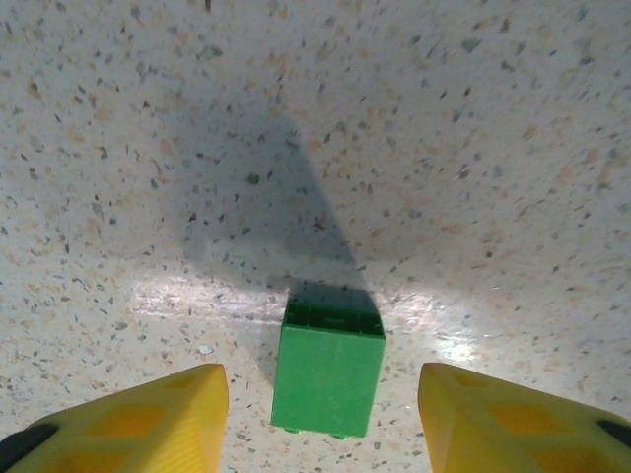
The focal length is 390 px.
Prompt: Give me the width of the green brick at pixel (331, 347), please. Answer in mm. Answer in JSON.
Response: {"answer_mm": 31}

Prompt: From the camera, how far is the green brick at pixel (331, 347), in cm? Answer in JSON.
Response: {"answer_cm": 11.5}

